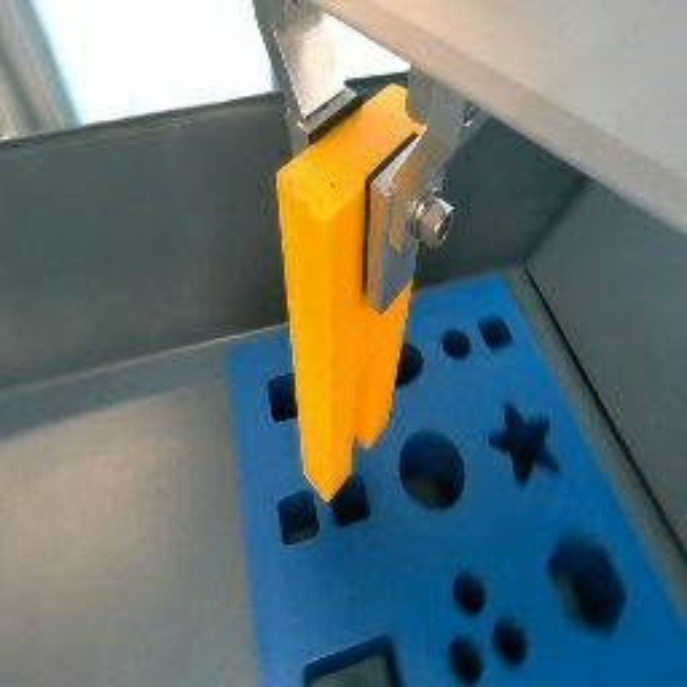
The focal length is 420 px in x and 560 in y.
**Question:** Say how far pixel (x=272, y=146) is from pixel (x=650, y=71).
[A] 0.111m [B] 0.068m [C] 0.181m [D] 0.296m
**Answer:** [D]

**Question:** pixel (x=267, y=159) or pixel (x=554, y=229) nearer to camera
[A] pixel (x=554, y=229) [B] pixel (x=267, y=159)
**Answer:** [B]

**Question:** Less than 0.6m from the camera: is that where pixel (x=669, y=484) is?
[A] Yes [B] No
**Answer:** [A]

